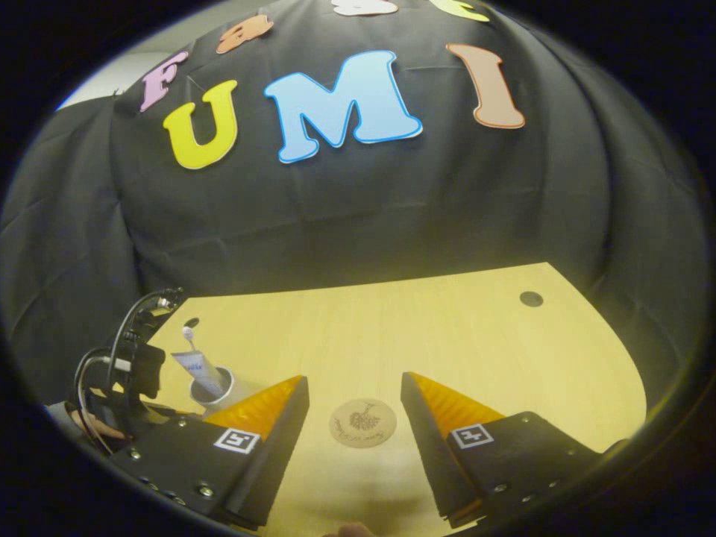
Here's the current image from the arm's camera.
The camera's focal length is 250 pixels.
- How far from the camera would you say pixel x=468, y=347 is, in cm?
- 34.4 cm
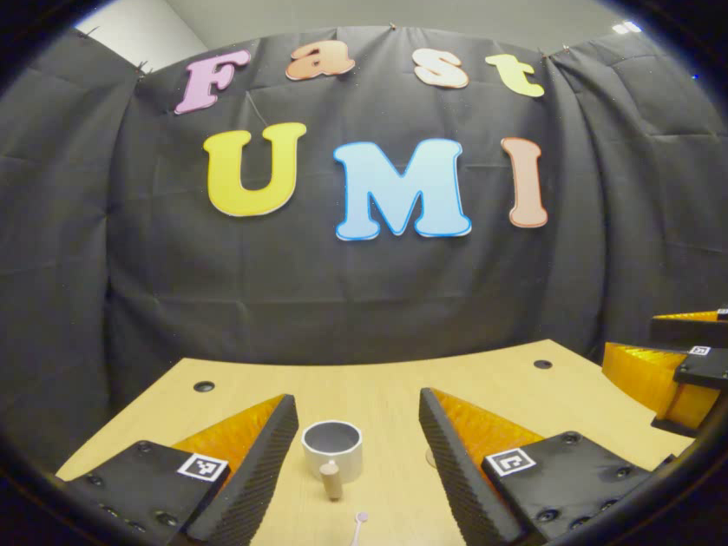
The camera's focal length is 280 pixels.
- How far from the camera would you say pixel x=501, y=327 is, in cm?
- 75.6 cm
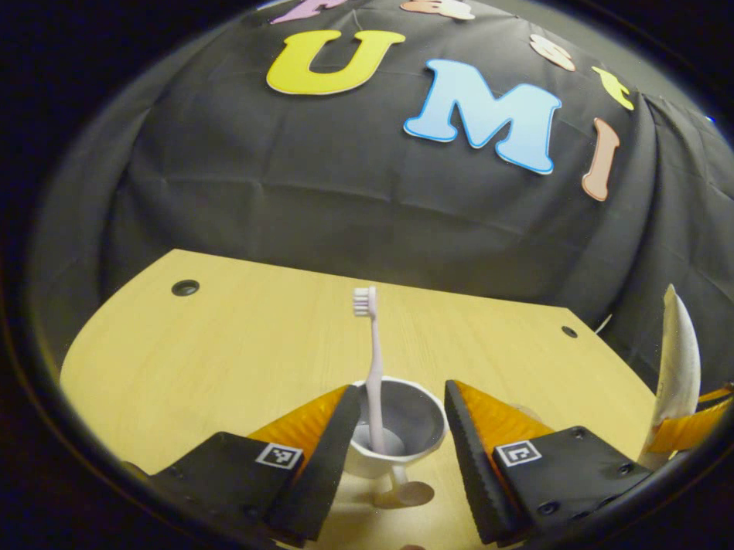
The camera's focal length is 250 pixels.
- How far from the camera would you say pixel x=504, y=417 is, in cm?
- 8.5 cm
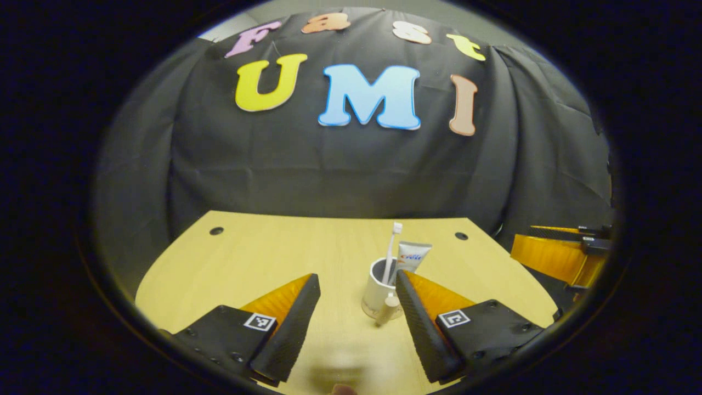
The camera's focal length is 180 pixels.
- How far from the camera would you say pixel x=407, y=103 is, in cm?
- 54.8 cm
